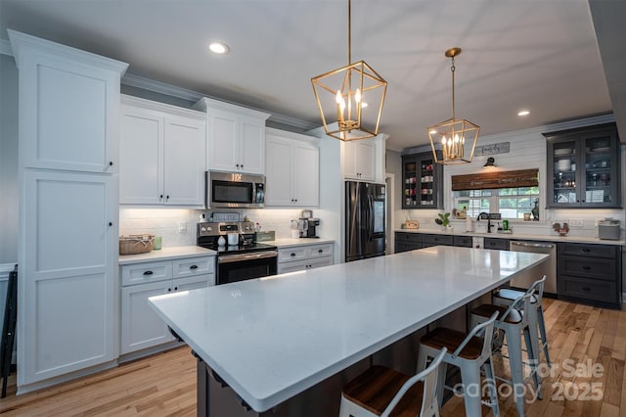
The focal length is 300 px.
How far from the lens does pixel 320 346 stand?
0.96 meters

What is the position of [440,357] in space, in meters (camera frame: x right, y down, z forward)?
(0.44, 0.51, 1.02)

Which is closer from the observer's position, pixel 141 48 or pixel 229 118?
pixel 141 48

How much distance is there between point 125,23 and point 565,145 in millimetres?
5727

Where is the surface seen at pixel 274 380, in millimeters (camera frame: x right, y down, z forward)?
(-100, 445, 770)

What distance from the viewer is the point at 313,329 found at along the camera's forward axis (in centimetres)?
110

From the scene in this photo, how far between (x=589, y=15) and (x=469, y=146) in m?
3.80

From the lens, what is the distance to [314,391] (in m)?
1.25

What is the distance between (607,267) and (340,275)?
4.15 m

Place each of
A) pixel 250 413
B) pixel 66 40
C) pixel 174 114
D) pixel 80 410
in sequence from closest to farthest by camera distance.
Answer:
pixel 250 413, pixel 80 410, pixel 66 40, pixel 174 114

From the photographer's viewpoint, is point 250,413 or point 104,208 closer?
point 250,413

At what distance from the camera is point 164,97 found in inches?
130

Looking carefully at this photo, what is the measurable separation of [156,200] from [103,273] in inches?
32.6

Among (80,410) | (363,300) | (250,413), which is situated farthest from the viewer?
(80,410)

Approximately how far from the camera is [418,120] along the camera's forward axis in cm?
450

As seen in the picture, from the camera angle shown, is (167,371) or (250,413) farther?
(167,371)

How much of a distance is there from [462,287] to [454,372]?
0.96m

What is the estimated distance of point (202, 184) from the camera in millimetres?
3275

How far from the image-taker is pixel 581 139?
432 cm

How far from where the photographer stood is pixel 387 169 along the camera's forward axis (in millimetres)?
6262

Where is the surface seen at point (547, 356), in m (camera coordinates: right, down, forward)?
(1.97, 1.25, 2.50)

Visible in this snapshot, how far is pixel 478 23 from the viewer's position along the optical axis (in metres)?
2.15

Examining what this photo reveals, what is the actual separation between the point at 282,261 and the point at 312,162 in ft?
5.24
